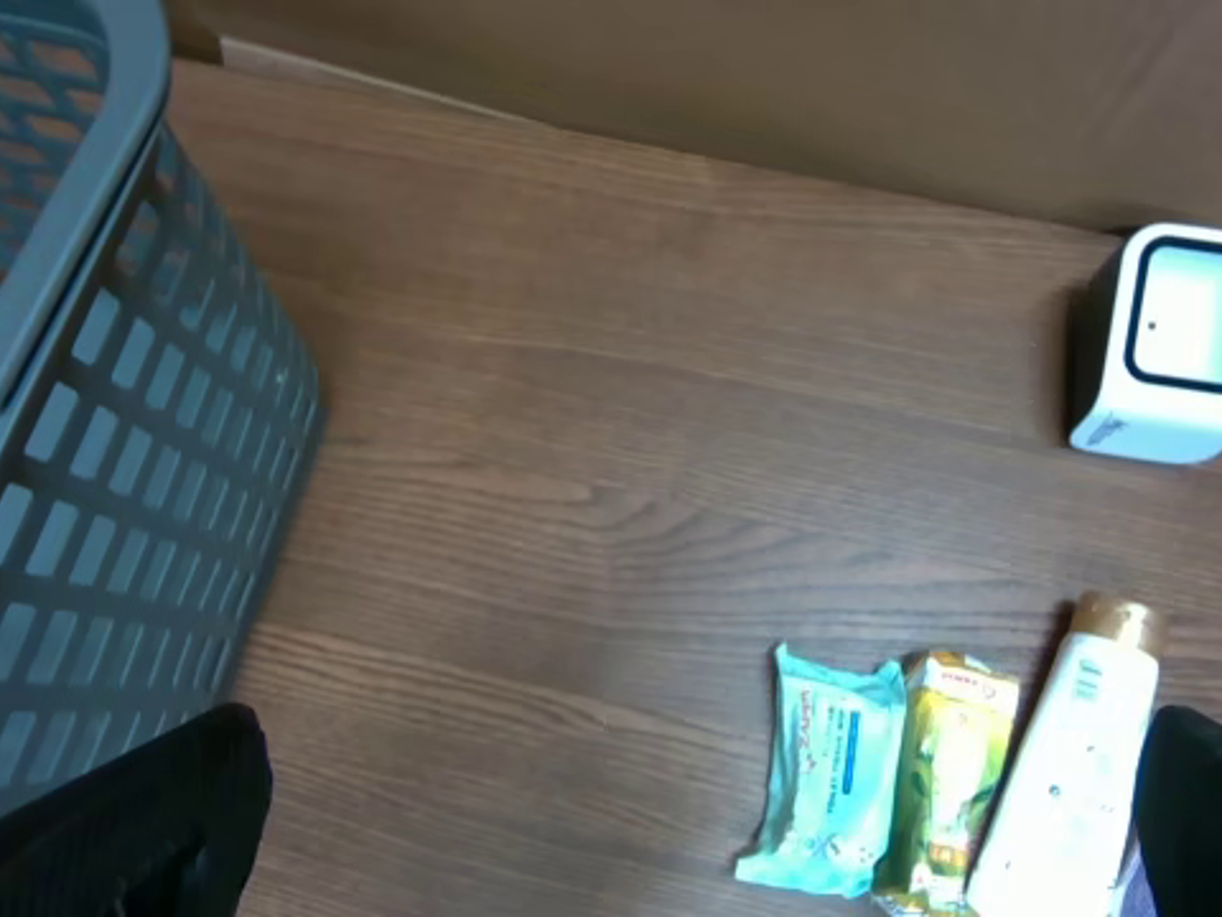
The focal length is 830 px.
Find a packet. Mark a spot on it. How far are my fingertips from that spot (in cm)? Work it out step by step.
Where the fingertips would meet: at (679, 754), depth: about 9.5 cm
Packet: at (841, 709), depth: about 45.1 cm
Forward = object depth - fingertip depth = 45.1 - 9.5 = 35.6 cm
Right of the fingertips: about 8.5 cm
Down from the fingertips: about 10.1 cm
Distance = sqrt(forward^2 + right^2 + down^2) = sqrt(35.6^2 + 8.5^2 + 10.1^2) = 38.0 cm
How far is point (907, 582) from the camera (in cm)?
50.0
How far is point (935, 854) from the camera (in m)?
0.41
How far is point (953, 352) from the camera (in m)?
0.55
